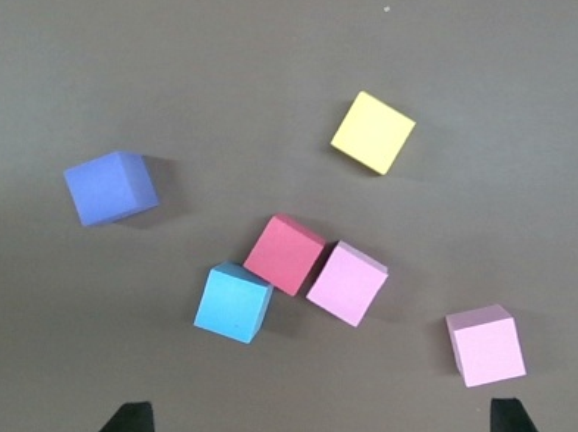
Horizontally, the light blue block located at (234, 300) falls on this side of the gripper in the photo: left
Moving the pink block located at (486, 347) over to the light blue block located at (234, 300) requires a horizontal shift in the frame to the left.
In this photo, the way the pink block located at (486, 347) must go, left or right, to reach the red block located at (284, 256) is left.
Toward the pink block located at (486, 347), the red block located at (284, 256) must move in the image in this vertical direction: down.
